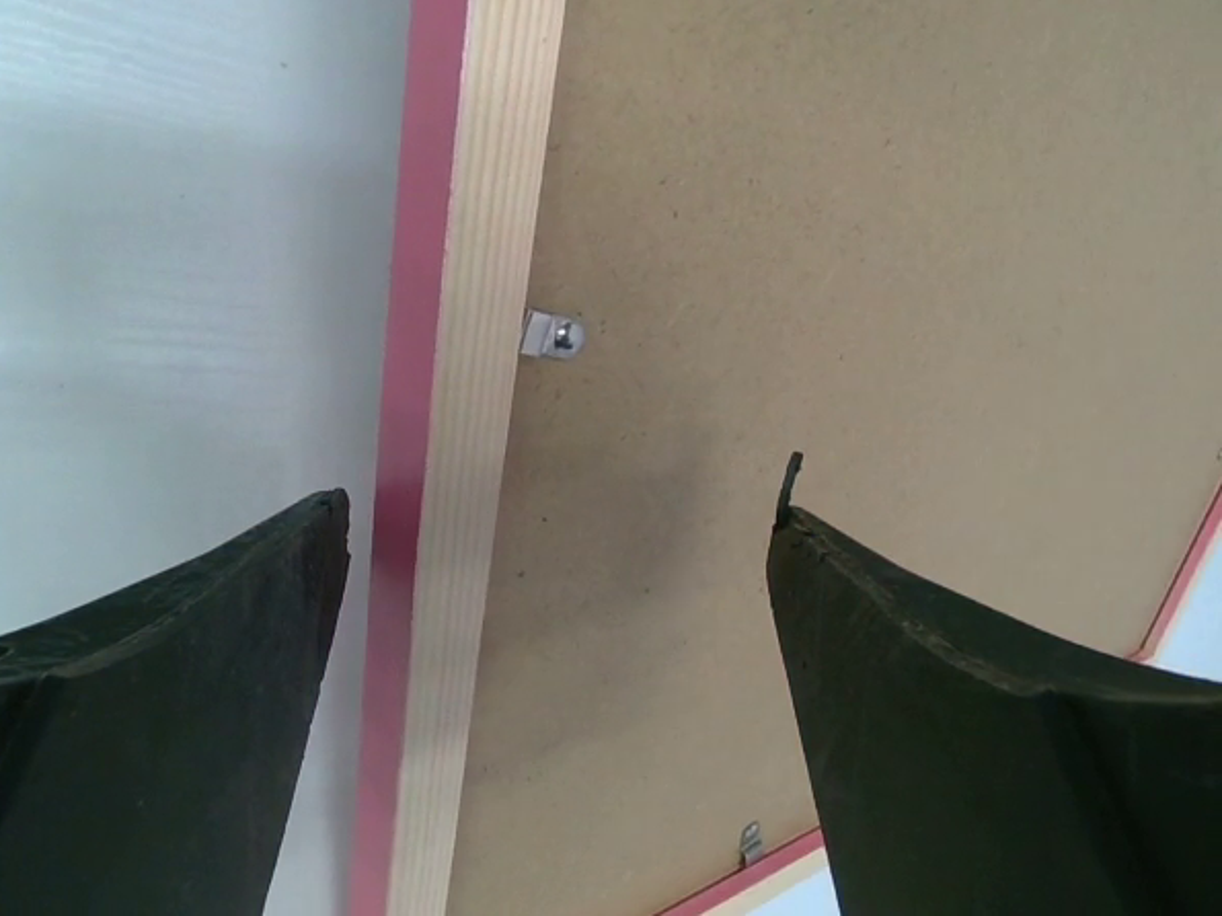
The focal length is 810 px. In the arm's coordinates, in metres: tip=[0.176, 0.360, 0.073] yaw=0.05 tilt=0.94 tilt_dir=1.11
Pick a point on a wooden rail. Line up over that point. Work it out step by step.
Wooden rail: at (493, 444)
Where the gripper would land: (508, 505)
Offset right in the image ≈ -0.013 m
Offset up in the image ≈ 0.015 m
Image right, in the arm's axes = (cos(yaw), sin(yaw)) = (cos(0.05), sin(0.05)) = (0.999, 0.050)
Image up, in the arm's axes = (-sin(yaw), cos(yaw)) = (-0.050, 0.999)
Move = offset right × image right + offset up × image up = -0.013 × (0.999, 0.050) + 0.015 × (-0.050, 0.999) = (-0.014, 0.014) m
Goal = tip + move = (0.176, 0.360) + (-0.014, 0.014) = (0.162, 0.374) m
Distance to move = √((-0.014)² + 0.014²) = 0.01980 m
Lined up before the move (within 0.02 m)? 0.01980 < 0.02, so yes
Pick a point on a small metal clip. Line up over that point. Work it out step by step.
Small metal clip: at (555, 335)
Where the gripper would land: (508, 505)
Offset right in the image ≈ 0.005 m
Offset up in the image ≈ 0.034 m
Image right, in the arm's axes = (cos(yaw), sin(yaw)) = (cos(0.05), sin(0.05)) = (0.999, 0.050)
Image up, in the arm's axes = (-sin(yaw), cos(yaw)) = (-0.050, 0.999)
Move = offset right × image right + offset up × image up = 0.005 × (0.999, 0.050) + 0.034 × (-0.050, 0.999) = (0.003, 0.034) m
Goal = tip + move = (0.176, 0.360) + (0.003, 0.034) = (0.179, 0.394) m
Distance to move = √(0.003² + 0.034²) = 0.034 m
Lined up before the move (within 0.02 m)? 0.034 ≥ 0.02, so no
